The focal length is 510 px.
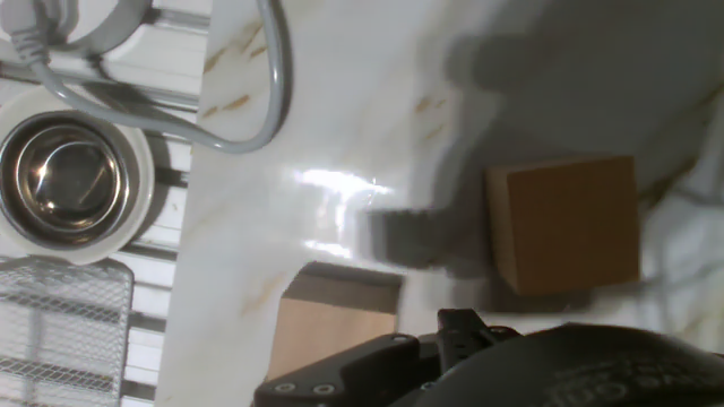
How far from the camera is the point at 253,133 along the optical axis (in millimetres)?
301

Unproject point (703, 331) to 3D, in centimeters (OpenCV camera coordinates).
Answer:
(19.9, 7.5, 30.6)

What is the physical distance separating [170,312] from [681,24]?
13.44 inches

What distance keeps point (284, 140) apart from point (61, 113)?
0.122 m

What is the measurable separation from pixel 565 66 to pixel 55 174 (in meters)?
0.296

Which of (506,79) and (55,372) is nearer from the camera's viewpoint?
(506,79)

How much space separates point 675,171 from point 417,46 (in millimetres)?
165

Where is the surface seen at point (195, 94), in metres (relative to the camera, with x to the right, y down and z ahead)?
(-0.102, -0.065, 0.300)

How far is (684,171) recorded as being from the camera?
0.971 ft

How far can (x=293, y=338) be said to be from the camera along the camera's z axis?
0.254 meters

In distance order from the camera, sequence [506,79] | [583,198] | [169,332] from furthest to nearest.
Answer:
[169,332] → [506,79] → [583,198]

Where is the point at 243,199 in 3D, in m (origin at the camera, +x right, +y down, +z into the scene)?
(-0.075, -0.004, 0.306)

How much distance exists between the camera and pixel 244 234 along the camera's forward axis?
0.308 metres

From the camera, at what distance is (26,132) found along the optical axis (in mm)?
286

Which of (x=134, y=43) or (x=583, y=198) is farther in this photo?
(x=134, y=43)

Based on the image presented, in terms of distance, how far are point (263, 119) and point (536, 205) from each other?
161 millimetres

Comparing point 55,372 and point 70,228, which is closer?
point 70,228

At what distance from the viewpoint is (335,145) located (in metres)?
0.301

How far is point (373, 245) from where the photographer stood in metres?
0.307

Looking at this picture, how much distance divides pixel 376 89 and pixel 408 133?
32 mm

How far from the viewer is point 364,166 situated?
30.1cm

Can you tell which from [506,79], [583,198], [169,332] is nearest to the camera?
[583,198]

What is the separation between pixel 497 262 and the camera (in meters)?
0.295
